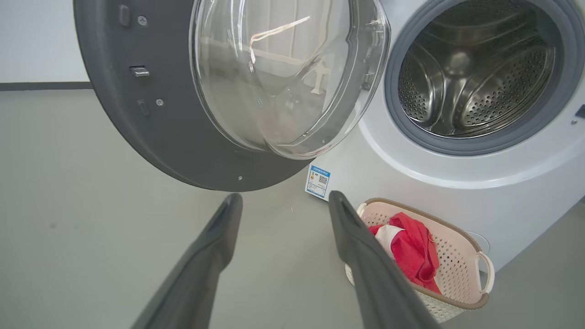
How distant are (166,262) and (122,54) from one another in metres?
0.502

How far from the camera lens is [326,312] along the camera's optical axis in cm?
50.4

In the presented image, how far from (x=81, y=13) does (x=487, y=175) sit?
733mm

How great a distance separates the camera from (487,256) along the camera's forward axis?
561 millimetres

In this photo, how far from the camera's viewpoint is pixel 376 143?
62.7cm

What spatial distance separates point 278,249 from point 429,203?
1.431ft

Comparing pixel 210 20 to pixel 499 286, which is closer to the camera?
pixel 210 20

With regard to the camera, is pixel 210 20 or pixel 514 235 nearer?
pixel 210 20

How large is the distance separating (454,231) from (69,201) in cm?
108.4

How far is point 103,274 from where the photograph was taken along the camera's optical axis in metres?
0.495

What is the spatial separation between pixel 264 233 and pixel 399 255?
1.178 ft

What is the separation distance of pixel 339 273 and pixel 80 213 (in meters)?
0.738

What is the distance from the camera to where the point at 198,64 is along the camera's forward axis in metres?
0.233

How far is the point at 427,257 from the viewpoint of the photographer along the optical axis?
0.518 metres

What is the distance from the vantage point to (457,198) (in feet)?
1.806

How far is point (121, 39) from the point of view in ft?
0.629

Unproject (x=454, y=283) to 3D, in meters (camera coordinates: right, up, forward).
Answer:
(0.426, -0.287, 0.566)

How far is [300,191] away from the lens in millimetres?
780

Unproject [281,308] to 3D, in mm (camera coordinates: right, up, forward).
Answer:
(-26, -304, 497)

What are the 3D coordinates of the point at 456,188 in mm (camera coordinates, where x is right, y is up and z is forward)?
(407, -34, 540)
